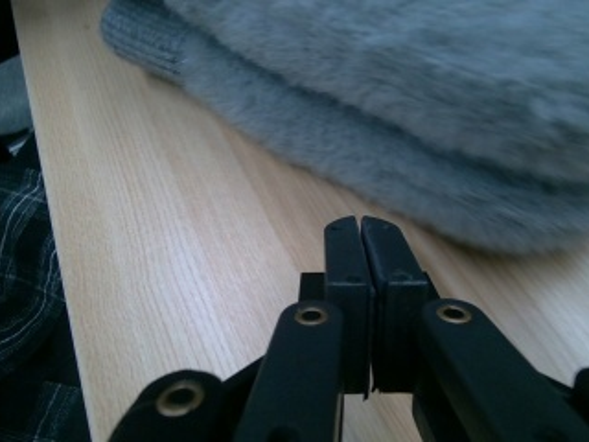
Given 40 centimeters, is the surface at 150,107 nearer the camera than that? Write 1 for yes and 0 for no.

1

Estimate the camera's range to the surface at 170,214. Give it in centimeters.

16 centimeters

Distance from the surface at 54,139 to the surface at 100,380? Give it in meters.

0.13 meters

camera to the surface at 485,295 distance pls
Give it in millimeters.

121 millimeters

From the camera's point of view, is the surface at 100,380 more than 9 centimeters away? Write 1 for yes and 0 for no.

1

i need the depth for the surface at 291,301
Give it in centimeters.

13 centimeters

